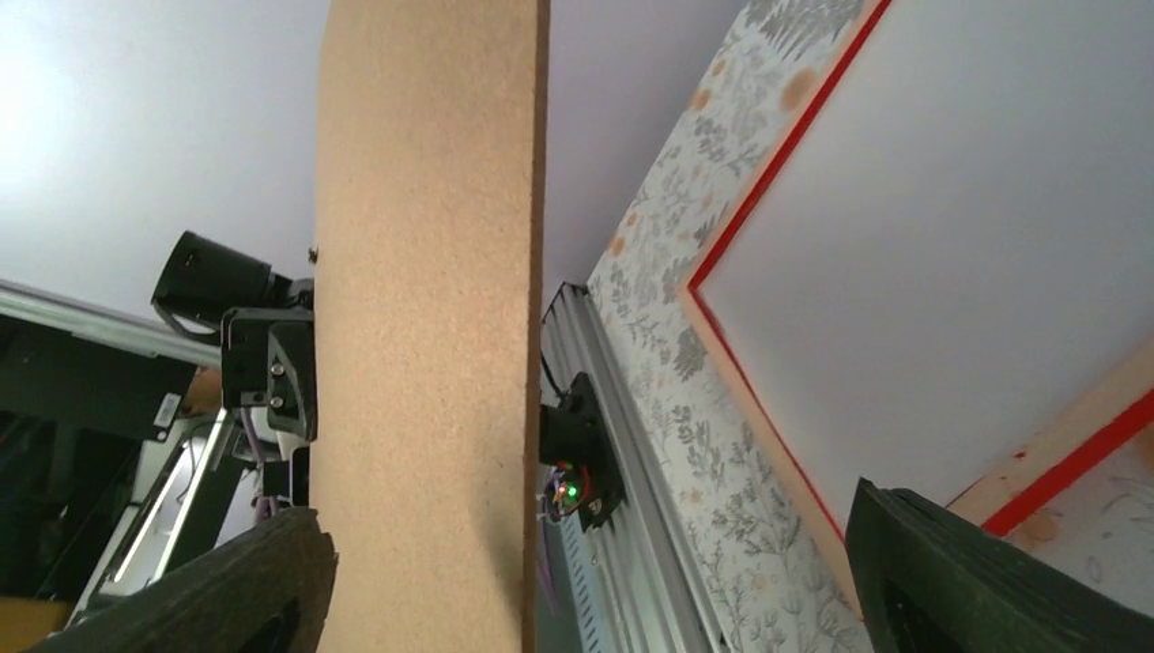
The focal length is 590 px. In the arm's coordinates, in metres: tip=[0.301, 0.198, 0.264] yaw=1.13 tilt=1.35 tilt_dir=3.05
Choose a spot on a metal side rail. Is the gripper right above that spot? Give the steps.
Metal side rail: at (643, 604)
Going straight down, the gripper lands at: (591, 539)
Offset right in the picture ≈ -0.330 m (as if seen from straight overhead; perspective puts the point's pixel right of the landing spot)
Offset up in the picture ≈ 0.110 m (as if seen from straight overhead; perspective puts the point's pixel below the landing spot)
Picture right, in the arm's axes = (cos(yaw), sin(yaw)) = (cos(1.13), sin(1.13)) = (0.427, 0.904)
Picture up, in the arm's axes = (-sin(yaw), cos(yaw)) = (-0.904, 0.427)
Move = offset right · picture right + offset up · picture up = -0.330 · (0.427, 0.904) + 0.110 · (-0.904, 0.427) = (-0.240, -0.251) m
Target = tip + move = (0.301, 0.198) + (-0.240, -0.251) = (0.061, -0.053) m
Length of the move = √((-0.240)² + (-0.251)²) = 0.347 m
Lined up (within 0.02 m)? 0.347 ≥ 0.02, so no
